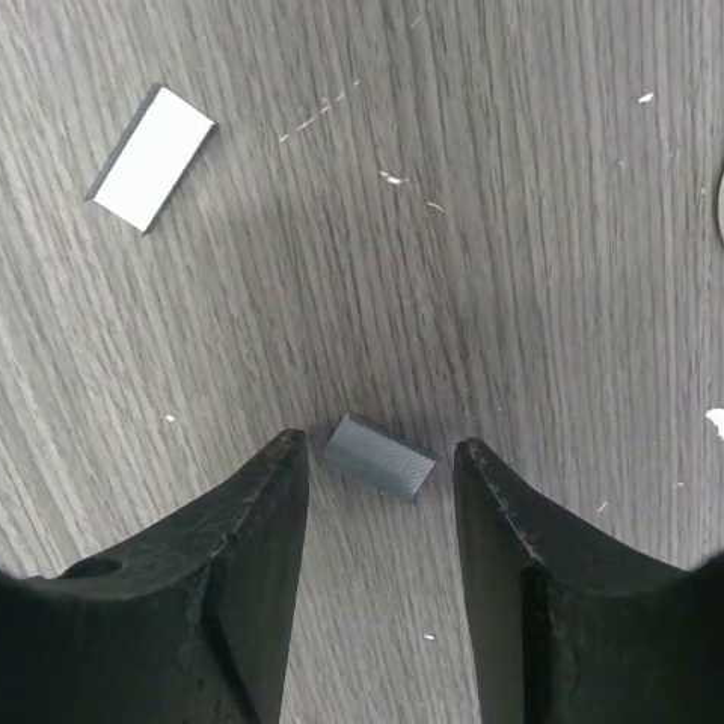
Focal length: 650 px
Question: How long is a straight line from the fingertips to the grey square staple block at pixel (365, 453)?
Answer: about 0.006 meters

